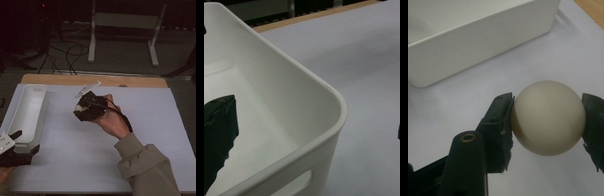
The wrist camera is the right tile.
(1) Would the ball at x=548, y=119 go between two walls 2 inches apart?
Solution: yep
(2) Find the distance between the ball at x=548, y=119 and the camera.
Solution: approximately 3 inches
